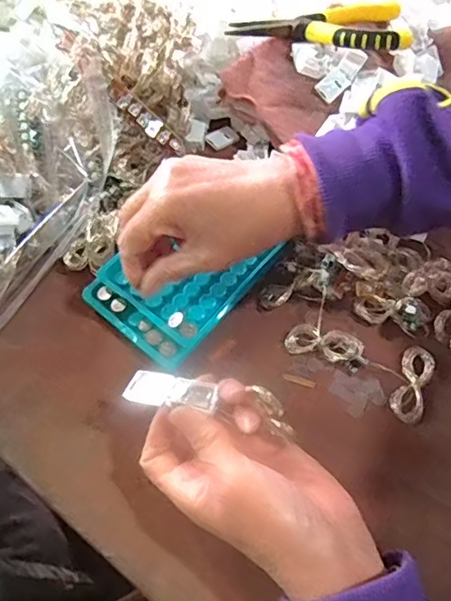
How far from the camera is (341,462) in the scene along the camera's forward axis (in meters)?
0.342

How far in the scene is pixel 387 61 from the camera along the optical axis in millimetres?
496

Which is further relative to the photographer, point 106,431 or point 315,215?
point 106,431

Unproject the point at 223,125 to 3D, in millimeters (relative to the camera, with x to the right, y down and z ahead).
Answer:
(-1, -163, 500)

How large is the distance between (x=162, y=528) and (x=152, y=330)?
0.130m

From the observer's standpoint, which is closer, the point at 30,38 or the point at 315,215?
the point at 315,215

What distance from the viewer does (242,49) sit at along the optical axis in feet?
1.647

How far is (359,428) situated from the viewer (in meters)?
0.352

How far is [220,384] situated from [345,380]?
106 millimetres

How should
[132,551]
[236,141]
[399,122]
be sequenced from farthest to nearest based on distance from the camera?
[236,141]
[132,551]
[399,122]

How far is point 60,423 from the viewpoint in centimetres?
37.4

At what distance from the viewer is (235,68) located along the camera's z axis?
47.2 cm

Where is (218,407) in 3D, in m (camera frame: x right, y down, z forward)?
(-0.004, 0.059, 0.300)

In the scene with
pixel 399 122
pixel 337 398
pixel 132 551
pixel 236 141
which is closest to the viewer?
pixel 399 122

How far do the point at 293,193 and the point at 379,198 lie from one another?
47 mm

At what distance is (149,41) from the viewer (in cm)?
42.7

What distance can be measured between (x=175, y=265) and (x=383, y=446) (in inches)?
6.90

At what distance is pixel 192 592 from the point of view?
0.319 metres

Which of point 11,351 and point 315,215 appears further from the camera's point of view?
point 11,351

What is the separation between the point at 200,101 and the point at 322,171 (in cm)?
25.3

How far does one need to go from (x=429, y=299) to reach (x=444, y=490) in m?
0.133

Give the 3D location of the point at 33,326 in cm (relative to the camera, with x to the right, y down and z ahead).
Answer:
(-14.3, 1.9, 40.6)

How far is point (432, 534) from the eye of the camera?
32.0 centimetres
